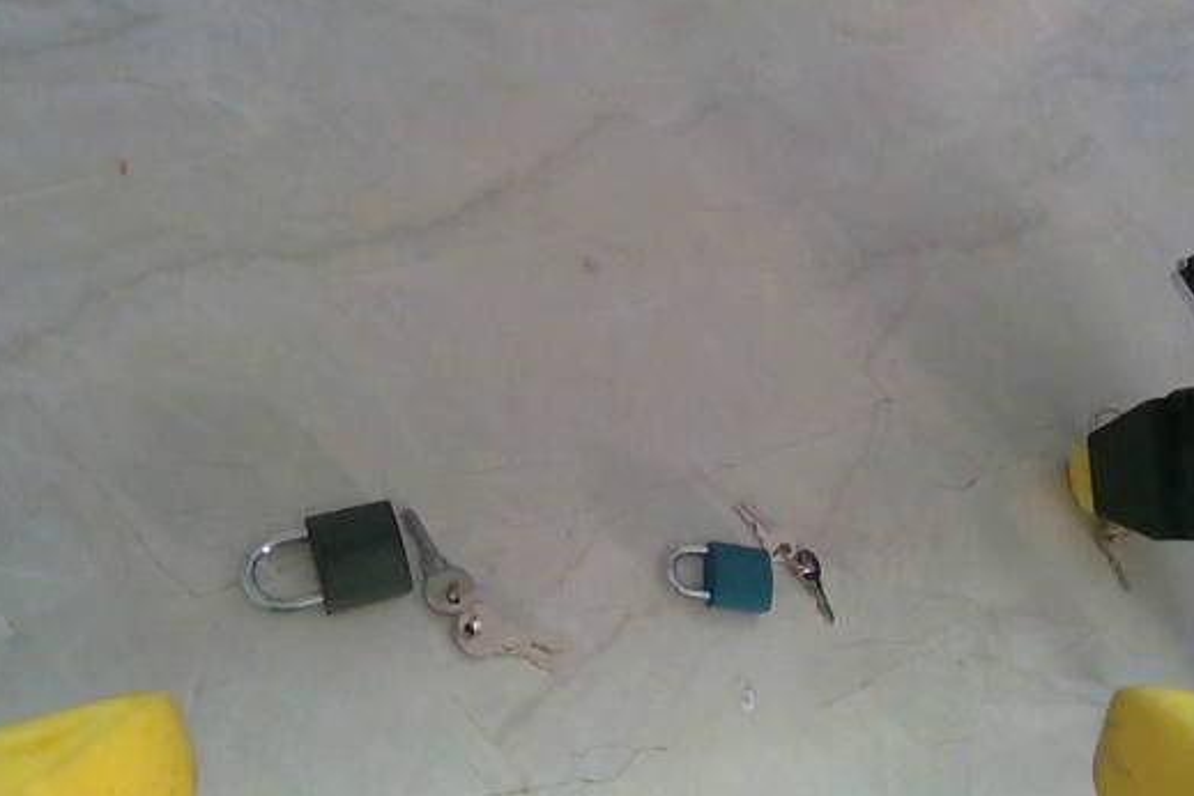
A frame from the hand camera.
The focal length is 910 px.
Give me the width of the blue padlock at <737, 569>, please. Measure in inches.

1 in.

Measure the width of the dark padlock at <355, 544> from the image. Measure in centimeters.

3 cm.

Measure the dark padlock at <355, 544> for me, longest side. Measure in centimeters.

5 cm.

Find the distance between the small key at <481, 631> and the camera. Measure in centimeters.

30 cm.

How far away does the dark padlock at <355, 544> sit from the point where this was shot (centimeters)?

29 cm.

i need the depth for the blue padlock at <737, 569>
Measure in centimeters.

34 cm.

